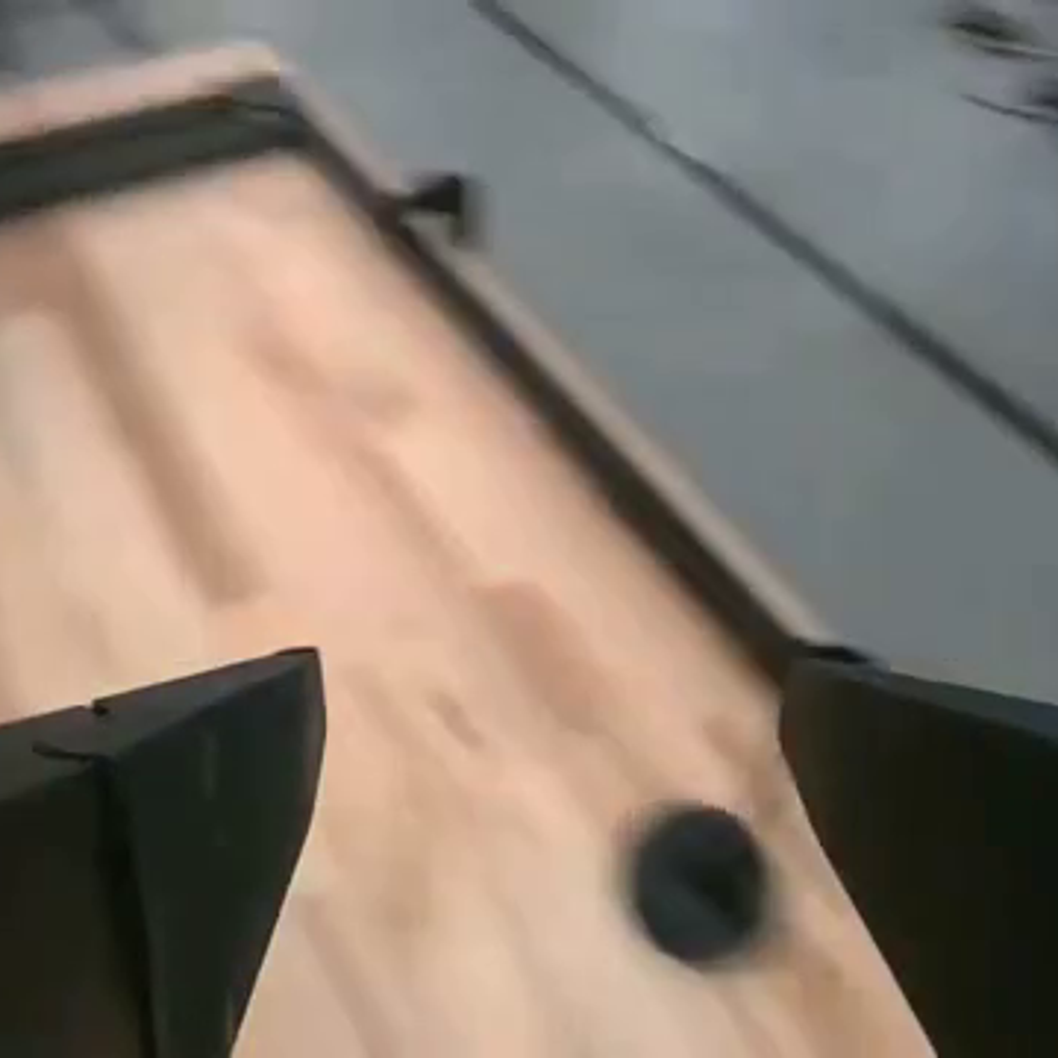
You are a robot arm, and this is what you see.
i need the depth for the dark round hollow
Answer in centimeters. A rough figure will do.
40

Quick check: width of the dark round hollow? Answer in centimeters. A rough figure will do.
6

